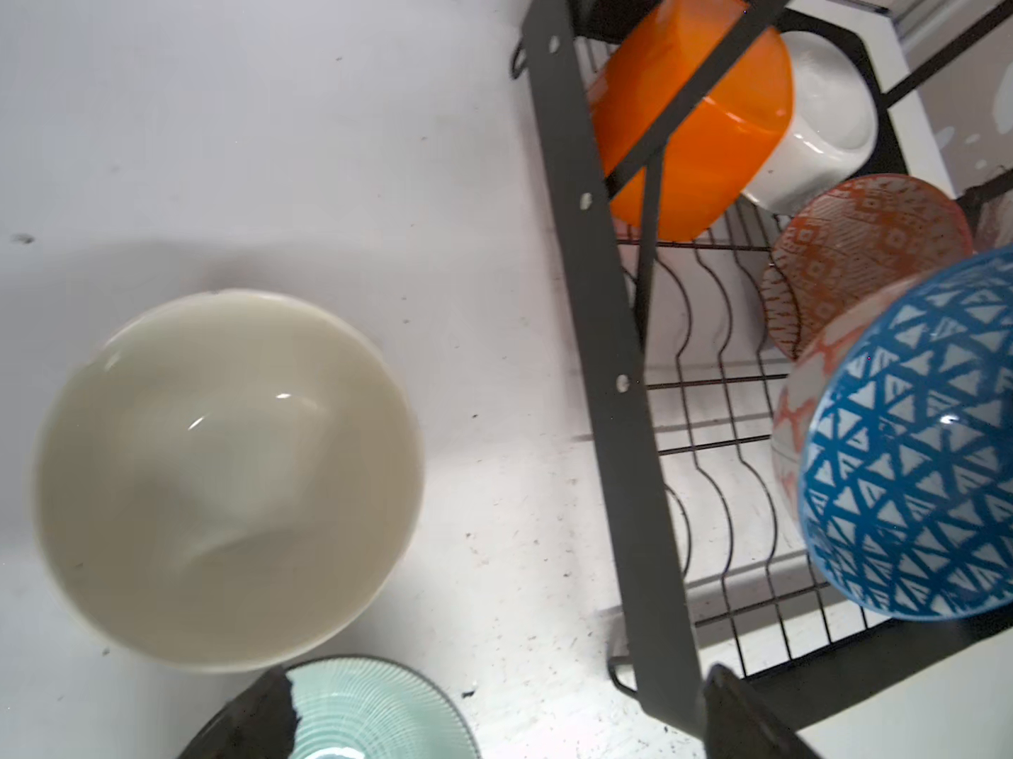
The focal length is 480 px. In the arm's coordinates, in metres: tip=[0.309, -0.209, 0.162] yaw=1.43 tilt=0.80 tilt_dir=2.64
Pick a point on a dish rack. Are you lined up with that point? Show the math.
Dish rack: at (725, 588)
Spot straight below the gripper: (380, 613)
Error right in the picture ≈ 0.203 m
Error up in the picture ≈ 0.007 m
Picture right, in the arm's axes = (cos(yaw), sin(yaw)) = (cos(1.43), sin(1.43)) = (0.140, 0.990)
Picture up, in the arm's axes = (-sin(yaw), cos(yaw)) = (-0.990, 0.140)
Move = error right × picture right + error up × picture up = 0.203 × (0.140, 0.990) + 0.007 × (-0.990, 0.140) = (0.021, 0.202) m
Target = tip + move = (0.309, -0.209) + (0.021, 0.202) = (0.330, -0.007) m
Length of the move = √(0.021² + 0.202²) = 0.203 m
Lined up (within 0.02 m)? 0.203 ≥ 0.02, so no
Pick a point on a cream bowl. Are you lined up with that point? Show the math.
Cream bowl: at (229, 467)
Spot straight below the gripper: (380, 613)
Error right in the picture ≈ -0.069 m
Error up in the picture ≈ 0.059 m
Picture right, in the arm's axes = (cos(yaw), sin(yaw)) = (cos(1.43), sin(1.43)) = (0.140, 0.990)
Picture up, in the arm's axes = (-sin(yaw), cos(yaw)) = (-0.990, 0.140)
Move = error right × picture right + error up × picture up = -0.069 × (0.140, 0.990) + 0.059 × (-0.990, 0.140) = (-0.068, -0.060) m
Target = tip + move = (0.309, -0.209) + (-0.068, -0.060) = (0.241, -0.269) m
Length of the move = √((-0.068)² + (-0.060)²) = 0.091 m
Lined up (within 0.02 m)? 0.091 ≥ 0.02, so no
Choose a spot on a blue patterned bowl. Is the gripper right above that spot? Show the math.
Blue patterned bowl: at (947, 508)
Spot straight below the gripper: (380, 613)
Error right in the picture ≈ 0.199 m
Error up in the picture ≈ 0.040 m
Picture right, in the arm's axes = (cos(yaw), sin(yaw)) = (cos(1.43), sin(1.43)) = (0.140, 0.990)
Picture up, in the arm's axes = (-sin(yaw), cos(yaw)) = (-0.990, 0.140)
Move = error right × picture right + error up × picture up = 0.199 × (0.140, 0.990) + 0.040 × (-0.990, 0.140) = (-0.012, 0.203) m
Target = tip + move = (0.309, -0.209) + (-0.012, 0.203) = (0.297, -0.006) m
Length of the move = √((-0.012)² + 0.203²) = 0.203 m
Lined up (within 0.02 m)? 0.203 ≥ 0.02, so no
